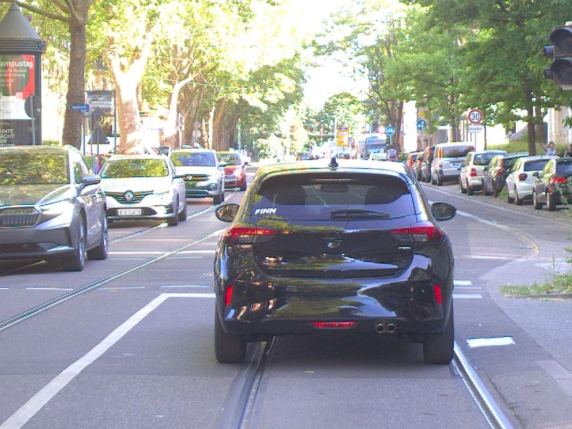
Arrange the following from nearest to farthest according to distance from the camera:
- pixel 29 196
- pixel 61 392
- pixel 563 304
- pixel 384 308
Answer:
pixel 61 392
pixel 384 308
pixel 563 304
pixel 29 196

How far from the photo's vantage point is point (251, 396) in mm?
12307

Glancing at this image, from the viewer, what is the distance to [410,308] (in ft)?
43.1

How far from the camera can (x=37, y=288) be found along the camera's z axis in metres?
21.9

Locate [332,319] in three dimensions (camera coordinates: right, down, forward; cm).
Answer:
(31, 69, 1315)

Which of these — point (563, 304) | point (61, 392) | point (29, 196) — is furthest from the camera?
point (29, 196)

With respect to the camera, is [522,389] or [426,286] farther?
[426,286]

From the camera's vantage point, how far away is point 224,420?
11.3 meters

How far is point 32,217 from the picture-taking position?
24.5 m

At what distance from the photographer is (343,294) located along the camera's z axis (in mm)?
13112

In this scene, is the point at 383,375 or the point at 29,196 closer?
the point at 383,375

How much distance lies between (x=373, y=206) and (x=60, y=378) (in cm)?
237

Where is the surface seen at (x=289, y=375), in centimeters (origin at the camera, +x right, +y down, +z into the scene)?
(3, 109, 1345)

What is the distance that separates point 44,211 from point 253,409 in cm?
1332

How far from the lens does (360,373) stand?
13.5 metres

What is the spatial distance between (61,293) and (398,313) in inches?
334

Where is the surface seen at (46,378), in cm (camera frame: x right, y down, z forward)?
(-158, 108, 1314)

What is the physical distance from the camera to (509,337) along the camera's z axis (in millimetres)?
16021

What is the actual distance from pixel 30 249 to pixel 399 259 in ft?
39.9

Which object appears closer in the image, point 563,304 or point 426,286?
point 426,286

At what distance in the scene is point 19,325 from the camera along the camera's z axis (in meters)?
17.6

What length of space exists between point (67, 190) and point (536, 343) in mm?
10680

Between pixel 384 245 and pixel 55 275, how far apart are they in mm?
10950
